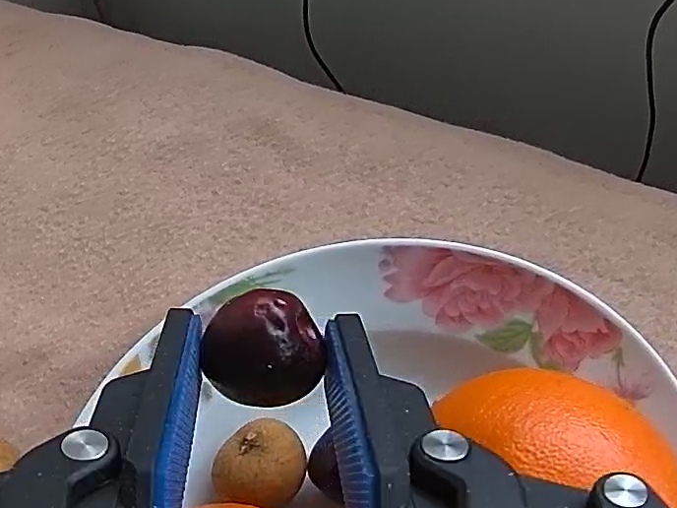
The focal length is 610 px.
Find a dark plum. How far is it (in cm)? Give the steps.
Position in the image: (265, 356)
Opposite edges: (263, 288), (263, 407)
Size in the image = 407 - 288 = 119 px
Physical size ≈ 2.3 cm
Distance = focal length × physical size / size in the image = 610 × 2.3 / 119 = 11.8 cm
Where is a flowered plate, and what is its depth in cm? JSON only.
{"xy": [446, 312], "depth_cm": 17.1}
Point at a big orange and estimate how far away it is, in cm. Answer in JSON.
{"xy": [560, 427], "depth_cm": 10.2}
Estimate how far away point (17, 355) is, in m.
0.207
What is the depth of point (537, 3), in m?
0.317
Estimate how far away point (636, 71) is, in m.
0.306
